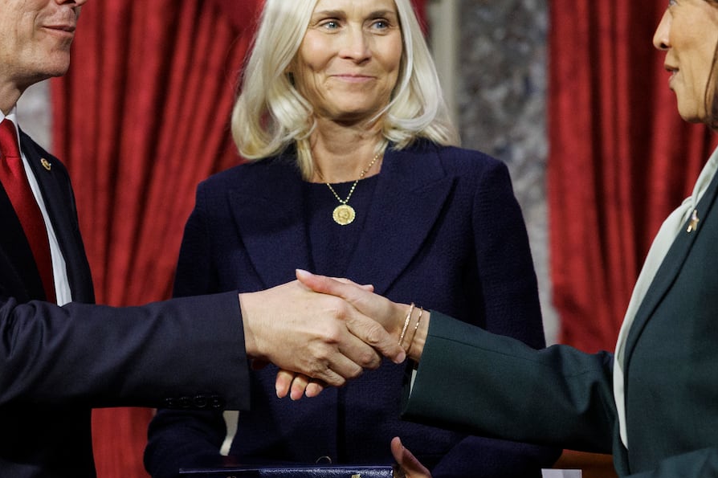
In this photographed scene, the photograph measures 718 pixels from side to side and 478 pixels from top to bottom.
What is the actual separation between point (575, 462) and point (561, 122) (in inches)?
56.9

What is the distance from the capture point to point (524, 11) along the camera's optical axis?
5.03 m

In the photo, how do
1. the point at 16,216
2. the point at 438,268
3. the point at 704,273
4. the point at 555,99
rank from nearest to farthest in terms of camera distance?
the point at 704,273 → the point at 16,216 → the point at 438,268 → the point at 555,99

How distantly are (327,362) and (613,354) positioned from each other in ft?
1.50

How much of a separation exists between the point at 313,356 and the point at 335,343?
38 mm

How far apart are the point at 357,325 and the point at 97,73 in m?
3.08

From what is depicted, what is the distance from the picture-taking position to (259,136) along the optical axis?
8.85 feet

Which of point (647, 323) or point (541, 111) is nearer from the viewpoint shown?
point (647, 323)

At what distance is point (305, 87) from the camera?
2687 mm

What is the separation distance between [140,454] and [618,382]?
10.4 ft

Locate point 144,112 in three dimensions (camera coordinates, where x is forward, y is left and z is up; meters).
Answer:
(4.85, 0.77, 0.45)

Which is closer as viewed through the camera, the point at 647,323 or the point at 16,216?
the point at 647,323

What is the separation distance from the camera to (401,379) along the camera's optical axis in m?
2.34

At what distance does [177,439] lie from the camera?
2378mm

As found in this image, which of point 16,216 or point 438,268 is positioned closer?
point 16,216

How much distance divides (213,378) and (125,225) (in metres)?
3.03

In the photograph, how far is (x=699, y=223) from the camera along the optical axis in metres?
1.66

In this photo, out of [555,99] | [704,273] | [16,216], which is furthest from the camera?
[555,99]

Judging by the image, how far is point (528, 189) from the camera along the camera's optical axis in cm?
497

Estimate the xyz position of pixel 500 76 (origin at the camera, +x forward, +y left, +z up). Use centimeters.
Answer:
(501, -52, 60)

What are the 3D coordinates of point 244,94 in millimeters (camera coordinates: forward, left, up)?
(2730, 230, 290)

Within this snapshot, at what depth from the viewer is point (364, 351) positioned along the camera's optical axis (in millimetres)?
2077

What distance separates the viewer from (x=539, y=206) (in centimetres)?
496
